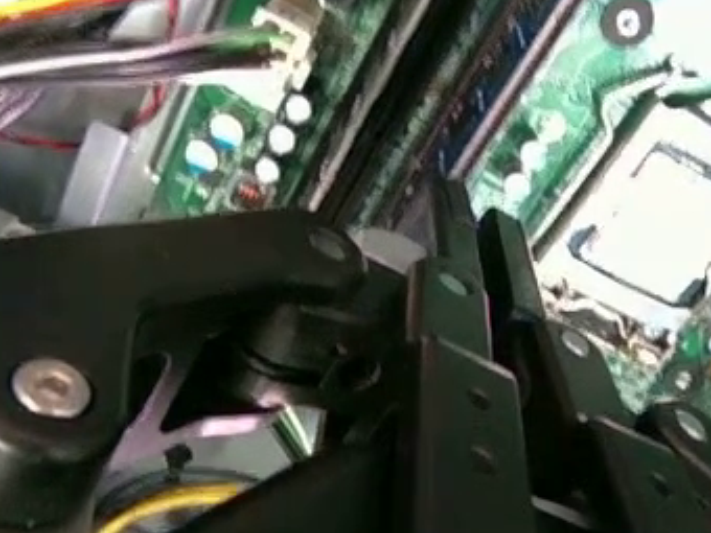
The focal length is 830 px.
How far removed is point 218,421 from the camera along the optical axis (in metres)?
0.109

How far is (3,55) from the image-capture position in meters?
0.146

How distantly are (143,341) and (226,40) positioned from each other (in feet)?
0.290

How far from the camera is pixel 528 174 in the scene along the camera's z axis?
0.205m

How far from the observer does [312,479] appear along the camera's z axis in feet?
0.268

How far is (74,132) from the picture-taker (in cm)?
22.6

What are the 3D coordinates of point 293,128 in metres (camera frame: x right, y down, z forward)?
(-0.014, -0.032, 0.197)

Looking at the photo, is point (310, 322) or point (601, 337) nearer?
point (310, 322)

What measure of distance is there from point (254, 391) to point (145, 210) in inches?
5.08

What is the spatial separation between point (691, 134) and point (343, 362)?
0.121 metres

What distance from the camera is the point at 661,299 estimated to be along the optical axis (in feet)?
0.706

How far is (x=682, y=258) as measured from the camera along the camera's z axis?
208 mm

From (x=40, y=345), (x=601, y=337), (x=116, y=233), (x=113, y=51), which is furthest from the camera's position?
(x=601, y=337)

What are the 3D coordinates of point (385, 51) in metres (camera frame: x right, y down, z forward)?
(0.007, -0.047, 0.184)

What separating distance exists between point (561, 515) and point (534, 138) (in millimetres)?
123

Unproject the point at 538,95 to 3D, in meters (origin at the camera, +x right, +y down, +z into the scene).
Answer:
(0.043, -0.041, 0.195)

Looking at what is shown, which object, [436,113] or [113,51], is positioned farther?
[436,113]

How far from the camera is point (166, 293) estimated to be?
0.093m

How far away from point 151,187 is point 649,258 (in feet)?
0.436

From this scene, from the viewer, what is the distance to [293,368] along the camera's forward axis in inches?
4.44

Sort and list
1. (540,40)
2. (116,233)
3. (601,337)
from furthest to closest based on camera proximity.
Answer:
(601,337) → (540,40) → (116,233)

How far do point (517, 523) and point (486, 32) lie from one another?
5.20 inches

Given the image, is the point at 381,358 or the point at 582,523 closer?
the point at 582,523
